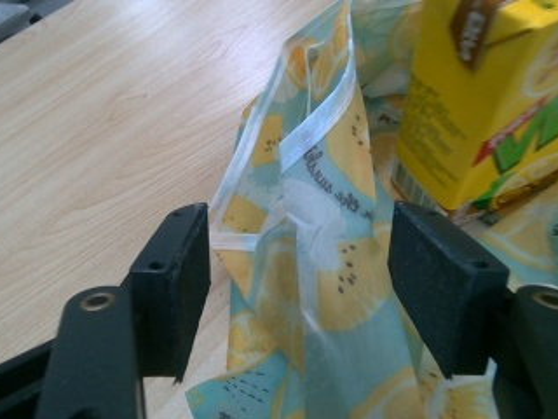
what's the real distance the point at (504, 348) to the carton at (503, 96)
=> around 7.6 cm
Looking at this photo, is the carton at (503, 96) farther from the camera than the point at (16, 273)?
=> no
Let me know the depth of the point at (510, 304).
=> around 7.1 cm
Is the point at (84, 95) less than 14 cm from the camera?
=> no
